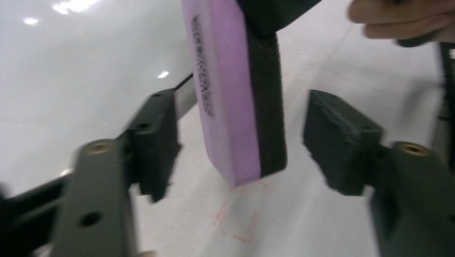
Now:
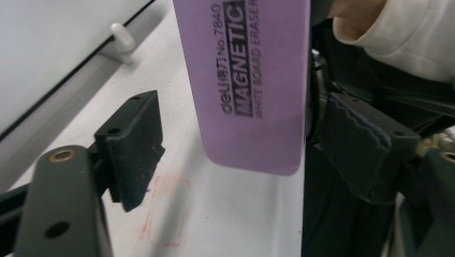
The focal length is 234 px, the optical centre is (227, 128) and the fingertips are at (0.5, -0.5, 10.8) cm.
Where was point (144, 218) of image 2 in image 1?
[219, 208]
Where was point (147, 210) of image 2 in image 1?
[223, 202]
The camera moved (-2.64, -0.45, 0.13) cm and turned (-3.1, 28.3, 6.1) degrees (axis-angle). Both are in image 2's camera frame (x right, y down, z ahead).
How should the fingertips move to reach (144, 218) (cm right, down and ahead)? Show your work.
Same point in image 1: (219, 208)
Lens distortion: small
With the camera's turn undone = (219, 208) rotated by (3.1, -28.3, -6.1) degrees = (102, 211)
Disparity in x = 102 - 144 = -42 px
Pixels from centre = 102 - 227 = -125 px
Depth = (focal length * move right - pixels from centre * move ahead) / disparity = (234 * (-2.64) - (-125) * 0.13) / (-42) = (-617.76 - (-16.25)) / (-42) = -601.51 / (-42) = 14.3 cm
Right of the camera = (x - centre x) * depth / focal length = (144 - 227) * 14.3 / 234 = -5.1 cm
Down from the camera = (y - centre y) * depth / focal length = (218 - 128) * 14.3 / 234 = 5.5 cm
From the fingertips = (right, down, depth) - fingertips = (-5.1, 5.5, 14.3) - (0.5, -0.5, 10.8) = (-5.6, 6.0, 3.5) cm
Between the fingers? no
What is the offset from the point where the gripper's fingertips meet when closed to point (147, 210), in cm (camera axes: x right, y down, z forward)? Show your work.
Same point in image 1: (223, 202)
Lens distortion: small
With the camera's turn undone = (223, 202) rotated by (3.1, -28.3, -6.1) degrees = (106, 204)
Disparity in x = 106 - 147 = -41 px
Pixels from centre = 106 - 227 = -121 px
Depth = (focal length * move right - pixels from centre * move ahead) / disparity = (234 * (-2.64) - (-121) * 0.13) / (-41) = (-617.76 - (-15.73)) / (-41) = -602.03 / (-41) = 14.7 cm
Right of the camera = (x - centre x) * depth / focal length = (147 - 227) * 14.7 / 234 = -5.0 cm
Down from the camera = (y - centre y) * depth / focal length = (210 - 128) * 14.7 / 234 = 5.2 cm
From the fingertips = (right, down, depth) - fingertips = (-5.0, 5.2, 14.7) - (0.5, -0.5, 10.8) = (-5.5, 5.7, 3.9) cm
Between the fingers? no
